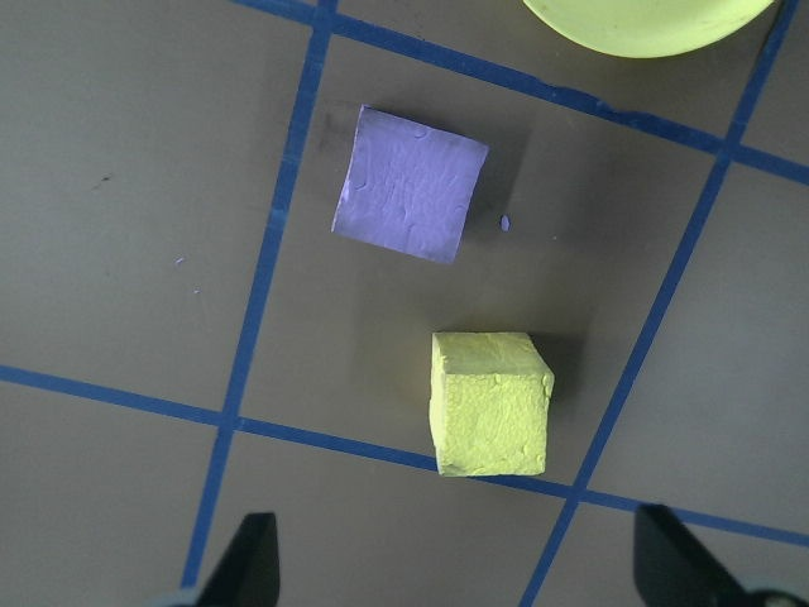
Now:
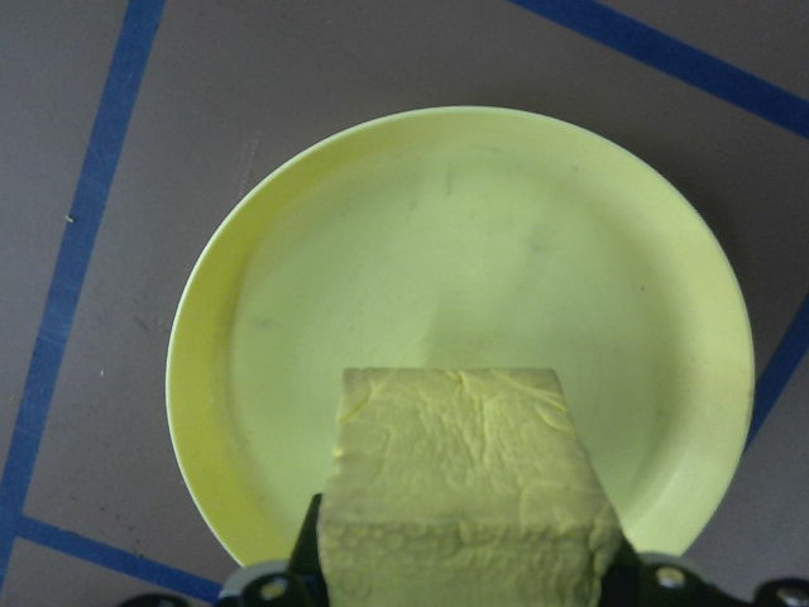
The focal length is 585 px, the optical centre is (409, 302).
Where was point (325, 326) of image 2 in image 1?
out of view
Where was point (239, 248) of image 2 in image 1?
out of view
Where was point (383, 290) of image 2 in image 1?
out of view
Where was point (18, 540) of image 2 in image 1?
[329, 37]
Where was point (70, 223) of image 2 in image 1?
out of view
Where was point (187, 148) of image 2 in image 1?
out of view
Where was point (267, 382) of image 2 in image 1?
out of view
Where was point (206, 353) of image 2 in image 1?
out of view
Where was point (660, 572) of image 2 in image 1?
on the gripper
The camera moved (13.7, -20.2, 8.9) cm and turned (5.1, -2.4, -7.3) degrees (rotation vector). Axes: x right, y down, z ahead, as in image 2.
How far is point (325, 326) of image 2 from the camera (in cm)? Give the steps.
Match in image 1: out of view, so can't triangulate
Depth: about 19.7 cm
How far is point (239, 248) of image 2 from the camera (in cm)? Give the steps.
Match in image 1: out of view, so can't triangulate
Depth: about 18.4 cm
